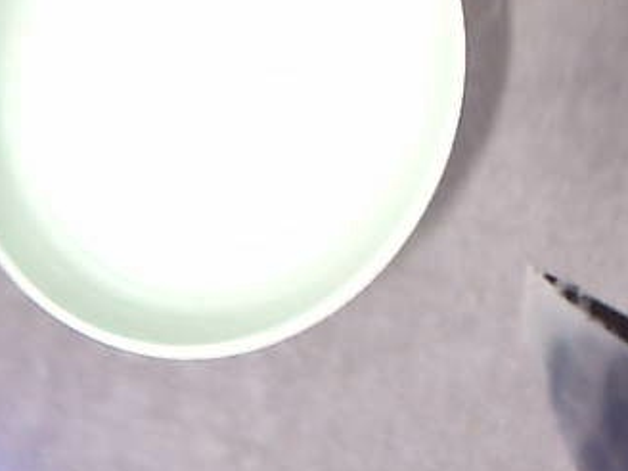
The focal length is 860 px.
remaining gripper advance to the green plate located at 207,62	197 millimetres.
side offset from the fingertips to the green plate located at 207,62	Left: 16 millimetres.
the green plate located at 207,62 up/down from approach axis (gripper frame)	Down: 23 millimetres.
